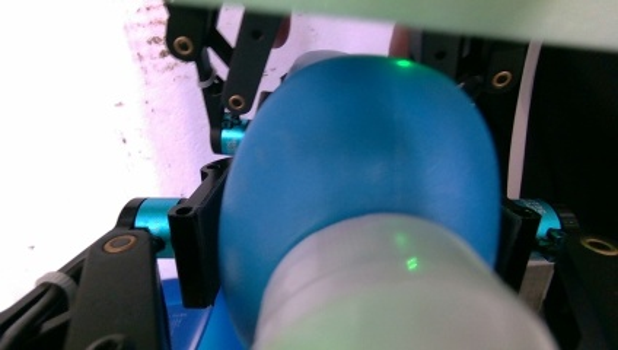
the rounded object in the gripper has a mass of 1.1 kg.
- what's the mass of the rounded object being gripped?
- it has a mass of 1.1 kg.
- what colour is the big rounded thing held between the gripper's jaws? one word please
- blue
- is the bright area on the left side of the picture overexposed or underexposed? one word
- overexposed
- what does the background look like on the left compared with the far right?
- it's a bright whitish-pink surface with some dark specks on the left, and it's nearly black on the far right.
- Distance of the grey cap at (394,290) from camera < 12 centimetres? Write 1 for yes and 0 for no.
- 1
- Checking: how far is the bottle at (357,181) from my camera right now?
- 7.4 centimetres
